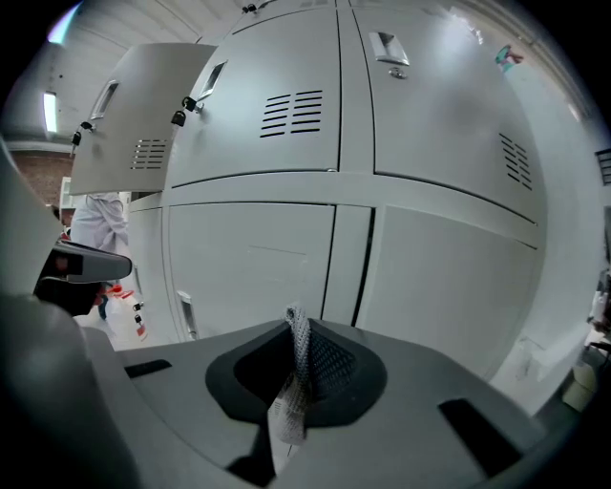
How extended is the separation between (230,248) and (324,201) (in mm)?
115

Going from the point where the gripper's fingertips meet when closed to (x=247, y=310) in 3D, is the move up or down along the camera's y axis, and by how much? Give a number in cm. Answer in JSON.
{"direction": "down", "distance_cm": 2.5}

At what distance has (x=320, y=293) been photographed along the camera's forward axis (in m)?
0.14

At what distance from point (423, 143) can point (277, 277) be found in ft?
0.64

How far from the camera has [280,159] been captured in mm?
131

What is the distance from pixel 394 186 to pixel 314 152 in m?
0.08

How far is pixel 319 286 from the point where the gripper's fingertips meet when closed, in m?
0.04

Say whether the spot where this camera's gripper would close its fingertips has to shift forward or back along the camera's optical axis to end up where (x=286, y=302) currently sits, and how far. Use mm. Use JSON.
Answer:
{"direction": "forward", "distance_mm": 38}

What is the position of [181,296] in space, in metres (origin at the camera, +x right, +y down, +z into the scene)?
(-0.212, 0.087, 0.197)

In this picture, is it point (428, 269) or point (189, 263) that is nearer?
point (428, 269)

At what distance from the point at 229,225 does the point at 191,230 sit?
7.6 centimetres

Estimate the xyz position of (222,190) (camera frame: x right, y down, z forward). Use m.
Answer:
(-0.097, -0.066, 0.151)

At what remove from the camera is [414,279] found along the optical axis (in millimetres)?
102

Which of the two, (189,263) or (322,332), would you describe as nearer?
(322,332)

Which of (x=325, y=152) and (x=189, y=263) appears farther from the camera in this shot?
(x=189, y=263)

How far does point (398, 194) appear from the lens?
4.27 inches

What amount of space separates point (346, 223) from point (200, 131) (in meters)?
0.25

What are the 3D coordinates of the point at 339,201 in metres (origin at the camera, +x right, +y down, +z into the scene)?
(0.030, -0.039, 0.122)

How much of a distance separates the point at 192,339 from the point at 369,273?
1.079 ft

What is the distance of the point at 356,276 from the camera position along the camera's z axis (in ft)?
0.41

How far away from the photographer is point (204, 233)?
0.542 feet

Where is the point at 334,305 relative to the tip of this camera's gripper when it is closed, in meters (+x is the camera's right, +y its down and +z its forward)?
(0.036, 0.004, 0.026)

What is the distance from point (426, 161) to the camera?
3.85 inches

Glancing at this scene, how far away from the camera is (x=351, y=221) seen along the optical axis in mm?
121

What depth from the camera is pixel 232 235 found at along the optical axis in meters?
0.15

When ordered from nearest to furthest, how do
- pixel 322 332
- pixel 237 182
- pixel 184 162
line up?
1. pixel 322 332
2. pixel 237 182
3. pixel 184 162

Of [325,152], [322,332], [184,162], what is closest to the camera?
[322,332]
